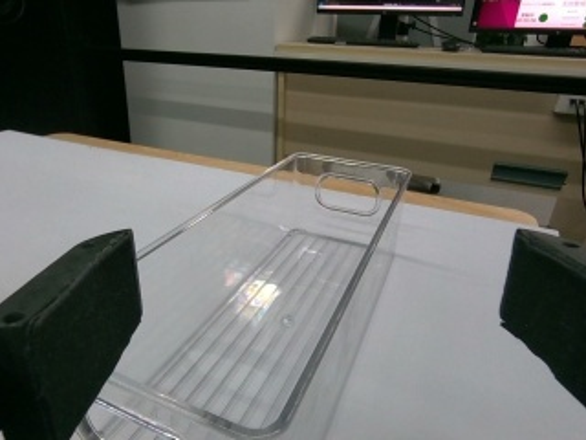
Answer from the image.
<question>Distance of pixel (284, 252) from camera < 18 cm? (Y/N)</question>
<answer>N</answer>
